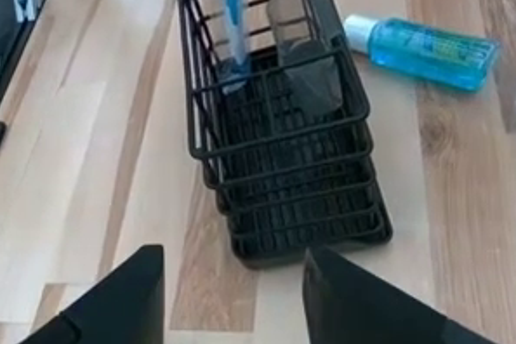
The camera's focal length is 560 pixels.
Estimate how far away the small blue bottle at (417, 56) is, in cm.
34.7
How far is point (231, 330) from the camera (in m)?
0.290
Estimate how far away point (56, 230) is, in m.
0.369
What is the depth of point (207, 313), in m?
0.300
